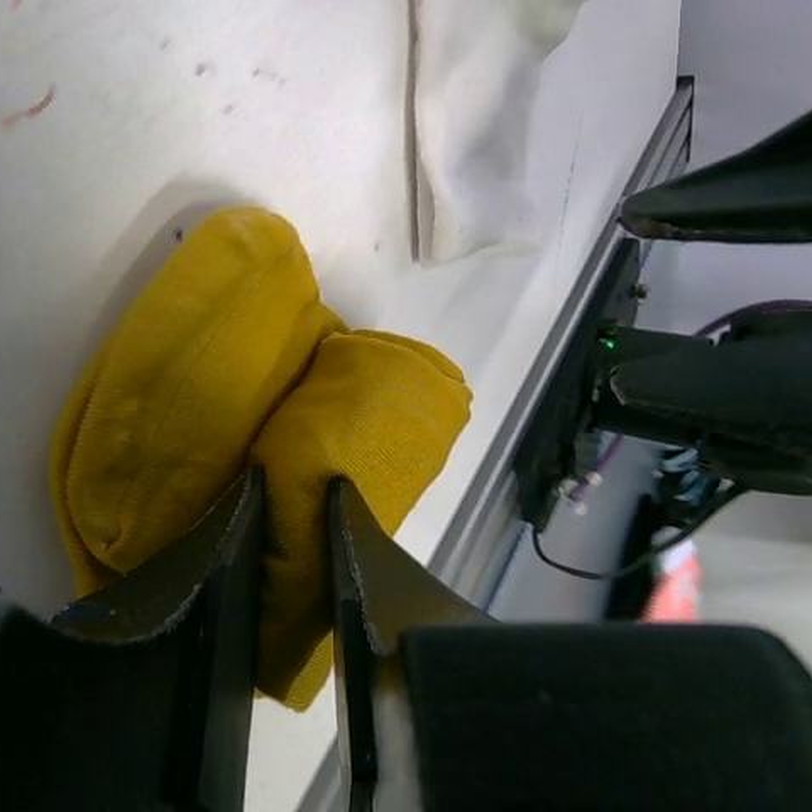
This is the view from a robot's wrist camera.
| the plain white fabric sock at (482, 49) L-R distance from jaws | 55 millimeters to the right |
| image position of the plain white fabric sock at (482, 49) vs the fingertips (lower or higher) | higher |
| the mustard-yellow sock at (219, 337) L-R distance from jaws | 15 millimeters to the left |
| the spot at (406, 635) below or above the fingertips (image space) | below |
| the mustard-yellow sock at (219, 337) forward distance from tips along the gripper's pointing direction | 13 millimeters |
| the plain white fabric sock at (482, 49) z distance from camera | 209 millimeters |
